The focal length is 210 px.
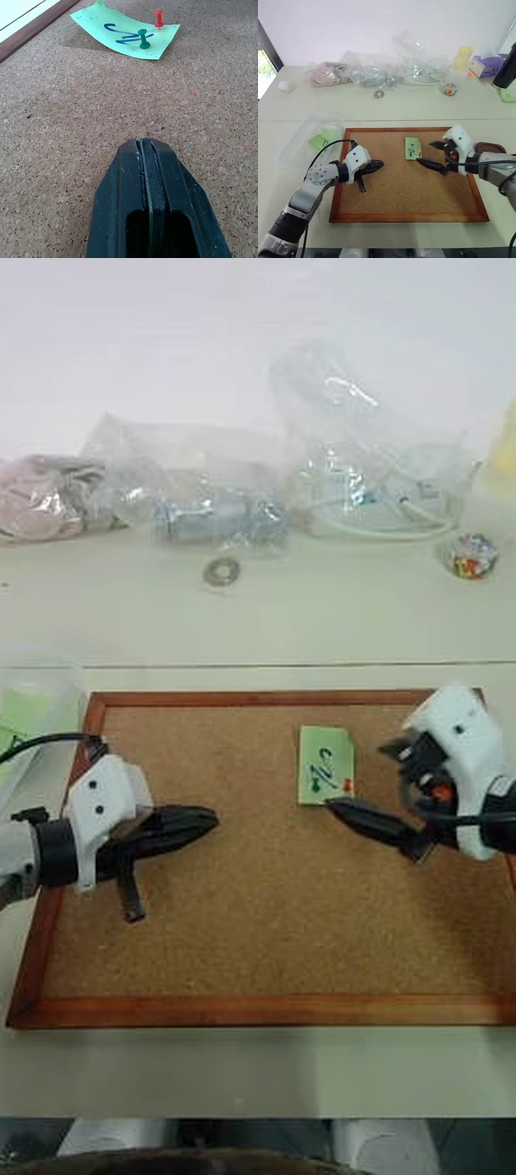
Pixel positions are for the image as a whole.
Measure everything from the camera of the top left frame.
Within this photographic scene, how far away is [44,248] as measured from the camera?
0.08m

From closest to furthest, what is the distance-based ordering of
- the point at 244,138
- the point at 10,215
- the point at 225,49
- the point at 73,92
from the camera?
the point at 10,215
the point at 244,138
the point at 73,92
the point at 225,49

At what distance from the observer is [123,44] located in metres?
0.17

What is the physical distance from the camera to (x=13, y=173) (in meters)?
0.10

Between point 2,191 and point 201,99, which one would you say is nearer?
point 2,191

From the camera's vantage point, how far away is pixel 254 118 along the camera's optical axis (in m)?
0.12

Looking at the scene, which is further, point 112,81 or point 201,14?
point 201,14

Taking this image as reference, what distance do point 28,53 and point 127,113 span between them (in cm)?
10.6

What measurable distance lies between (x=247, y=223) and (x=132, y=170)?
0.06m

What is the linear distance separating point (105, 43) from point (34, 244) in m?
0.14

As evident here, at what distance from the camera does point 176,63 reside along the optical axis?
0.15 metres

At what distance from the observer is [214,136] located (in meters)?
0.11

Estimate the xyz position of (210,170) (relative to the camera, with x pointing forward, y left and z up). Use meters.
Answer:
(0.103, -0.040, -0.020)

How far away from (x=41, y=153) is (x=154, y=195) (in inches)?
2.85

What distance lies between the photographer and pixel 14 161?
10.7 cm

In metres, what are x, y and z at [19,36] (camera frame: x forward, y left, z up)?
(0.183, 0.098, 0.083)

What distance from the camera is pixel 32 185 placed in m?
0.10
